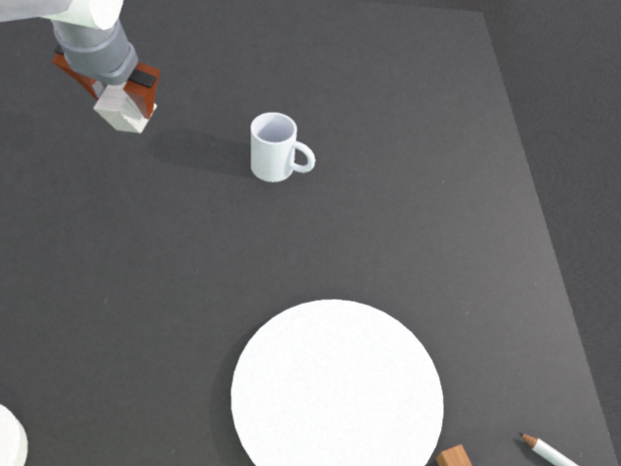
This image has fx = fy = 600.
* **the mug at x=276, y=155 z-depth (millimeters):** 874
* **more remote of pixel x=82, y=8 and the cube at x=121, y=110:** cube at x=121, y=110
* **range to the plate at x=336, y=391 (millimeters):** 721
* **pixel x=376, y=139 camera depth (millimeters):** 994
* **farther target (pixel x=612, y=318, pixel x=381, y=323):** pixel x=612, y=318
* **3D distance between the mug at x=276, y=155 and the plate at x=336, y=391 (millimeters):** 350
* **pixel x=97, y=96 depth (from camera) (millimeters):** 838
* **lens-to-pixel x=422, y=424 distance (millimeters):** 696
